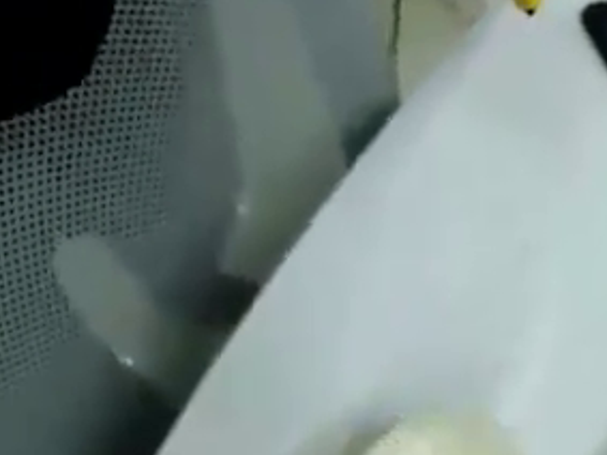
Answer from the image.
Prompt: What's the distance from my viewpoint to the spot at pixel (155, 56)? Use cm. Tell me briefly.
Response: The spot at pixel (155, 56) sits 16 cm from the camera.

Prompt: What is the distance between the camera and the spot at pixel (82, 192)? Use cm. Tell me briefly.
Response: In this image, the depth of the spot at pixel (82, 192) is roughly 16 cm.

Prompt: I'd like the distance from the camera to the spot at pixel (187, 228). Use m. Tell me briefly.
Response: Relative to the camera, the spot at pixel (187, 228) sits at a depth of 0.21 m.

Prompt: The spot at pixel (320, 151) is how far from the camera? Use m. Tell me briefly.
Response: In camera coordinates, the spot at pixel (320, 151) has a depth of 0.26 m.

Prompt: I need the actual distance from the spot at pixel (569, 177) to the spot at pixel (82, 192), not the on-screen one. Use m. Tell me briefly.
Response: The spot at pixel (569, 177) and the spot at pixel (82, 192) are 0.27 m apart.

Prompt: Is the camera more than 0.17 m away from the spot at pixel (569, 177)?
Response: yes

